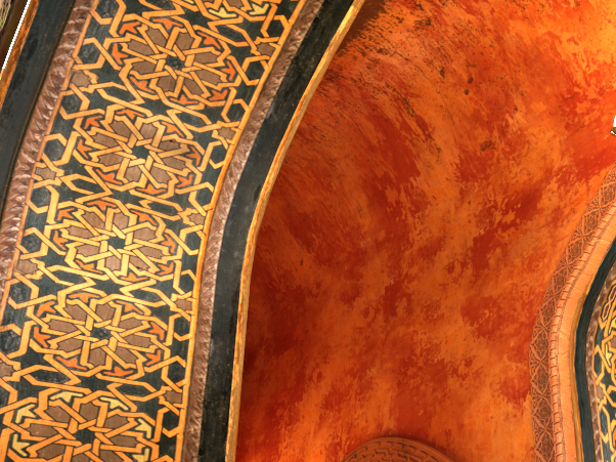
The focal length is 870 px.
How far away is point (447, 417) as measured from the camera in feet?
18.5

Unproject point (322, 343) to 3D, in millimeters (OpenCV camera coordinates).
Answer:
(148, 936, 7306)

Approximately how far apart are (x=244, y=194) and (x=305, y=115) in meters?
2.86

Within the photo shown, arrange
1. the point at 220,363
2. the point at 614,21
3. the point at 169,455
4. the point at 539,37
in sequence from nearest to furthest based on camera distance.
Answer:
the point at 169,455, the point at 220,363, the point at 614,21, the point at 539,37

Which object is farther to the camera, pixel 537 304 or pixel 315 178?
pixel 315 178

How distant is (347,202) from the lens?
7059 mm

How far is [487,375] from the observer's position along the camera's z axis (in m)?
5.43

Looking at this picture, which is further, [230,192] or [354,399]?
[354,399]

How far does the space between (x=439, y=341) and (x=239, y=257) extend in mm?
2441

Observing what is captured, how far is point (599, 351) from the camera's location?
5.03 metres

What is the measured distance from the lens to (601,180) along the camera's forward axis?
5.05m

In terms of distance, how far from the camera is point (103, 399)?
11.1ft

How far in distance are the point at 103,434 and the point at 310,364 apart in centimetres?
414

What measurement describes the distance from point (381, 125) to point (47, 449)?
3870 mm

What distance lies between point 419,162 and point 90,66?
10.6ft

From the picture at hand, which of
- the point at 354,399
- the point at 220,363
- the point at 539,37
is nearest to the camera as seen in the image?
the point at 220,363

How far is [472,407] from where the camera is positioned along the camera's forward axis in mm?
5468

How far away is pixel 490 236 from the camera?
5.79 meters

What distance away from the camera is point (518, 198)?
5653 mm

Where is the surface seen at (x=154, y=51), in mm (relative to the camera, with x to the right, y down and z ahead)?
(-597, -700, 3642)

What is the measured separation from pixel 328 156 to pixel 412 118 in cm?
92

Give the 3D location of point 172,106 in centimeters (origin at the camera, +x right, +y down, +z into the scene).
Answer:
(-54, -50, 375)

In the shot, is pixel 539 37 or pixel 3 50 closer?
pixel 3 50
